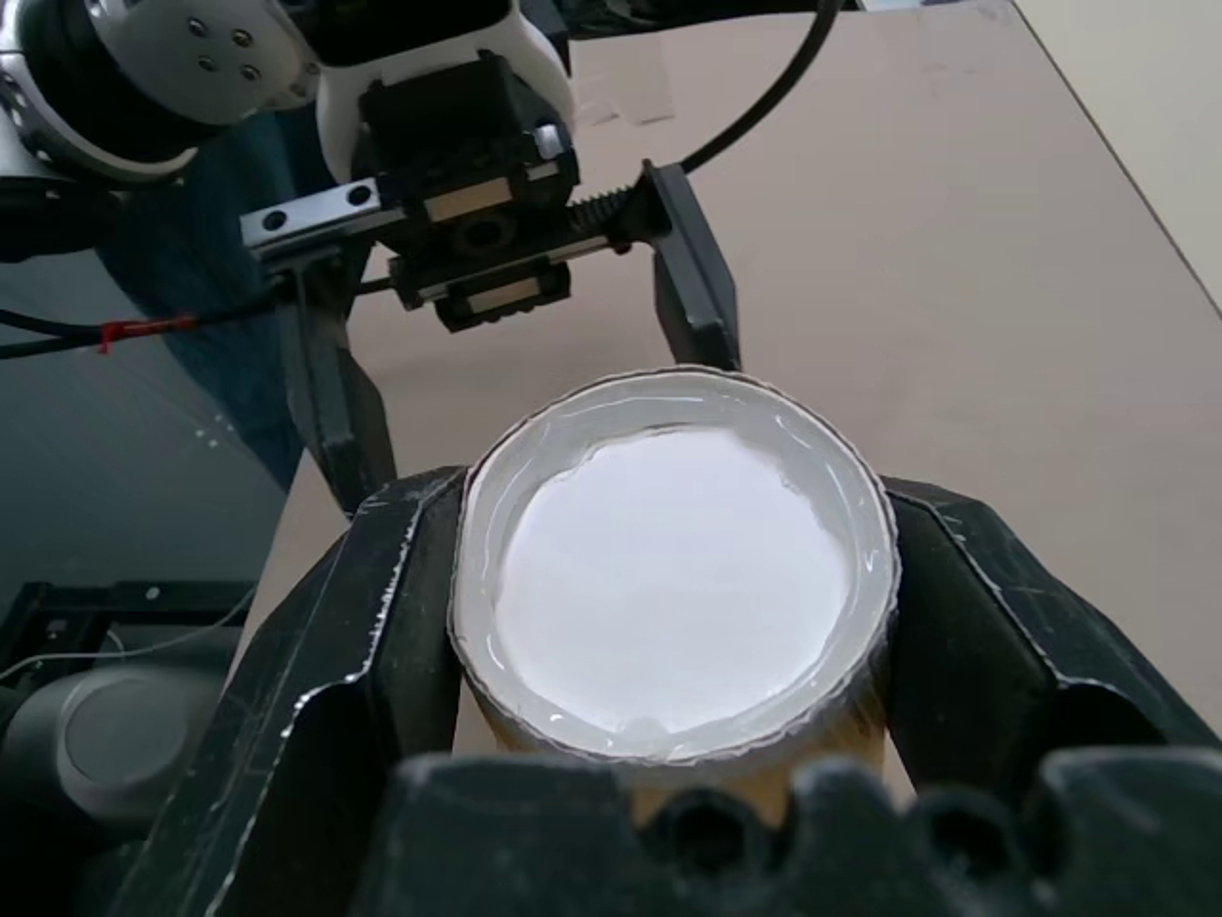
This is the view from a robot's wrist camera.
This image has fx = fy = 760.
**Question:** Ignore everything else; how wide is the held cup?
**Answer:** About 0.05 meters, judging by the image.

